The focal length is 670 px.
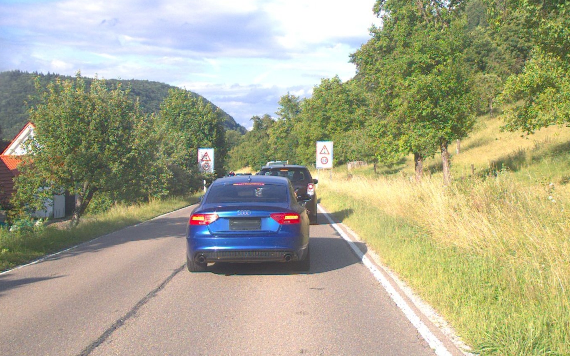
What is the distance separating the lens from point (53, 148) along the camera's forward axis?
2929cm

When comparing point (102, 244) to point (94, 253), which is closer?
point (94, 253)

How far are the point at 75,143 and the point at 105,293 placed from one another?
22288 mm

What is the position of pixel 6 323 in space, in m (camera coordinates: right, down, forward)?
(-2.80, 1.39, 6.91)

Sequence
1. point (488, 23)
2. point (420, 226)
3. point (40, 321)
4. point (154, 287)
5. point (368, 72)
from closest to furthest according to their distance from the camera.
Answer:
1. point (40, 321)
2. point (154, 287)
3. point (488, 23)
4. point (420, 226)
5. point (368, 72)

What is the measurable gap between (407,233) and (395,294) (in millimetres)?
5615

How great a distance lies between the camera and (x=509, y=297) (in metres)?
7.14

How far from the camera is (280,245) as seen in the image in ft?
29.7

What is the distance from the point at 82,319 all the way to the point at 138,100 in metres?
25.7

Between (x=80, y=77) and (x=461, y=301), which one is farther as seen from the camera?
(x=80, y=77)

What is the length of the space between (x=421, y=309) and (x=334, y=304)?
3.18ft

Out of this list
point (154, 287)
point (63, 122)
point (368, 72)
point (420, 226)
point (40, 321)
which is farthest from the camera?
point (368, 72)

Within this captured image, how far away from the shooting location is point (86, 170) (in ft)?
95.1

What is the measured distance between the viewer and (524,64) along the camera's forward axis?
2597cm

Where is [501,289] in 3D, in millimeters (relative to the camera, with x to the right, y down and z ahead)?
(2441, 1206, 7539)

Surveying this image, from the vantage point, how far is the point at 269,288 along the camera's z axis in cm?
866

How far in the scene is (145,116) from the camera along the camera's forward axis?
32.3 meters

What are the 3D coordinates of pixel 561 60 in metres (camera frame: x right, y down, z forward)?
(5.31, -2.15, 12.73)

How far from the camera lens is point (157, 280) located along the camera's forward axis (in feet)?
31.0

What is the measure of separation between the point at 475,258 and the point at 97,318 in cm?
533

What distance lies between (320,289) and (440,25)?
737 inches

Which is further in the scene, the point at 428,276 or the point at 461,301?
the point at 428,276

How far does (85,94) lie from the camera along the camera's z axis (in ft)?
100
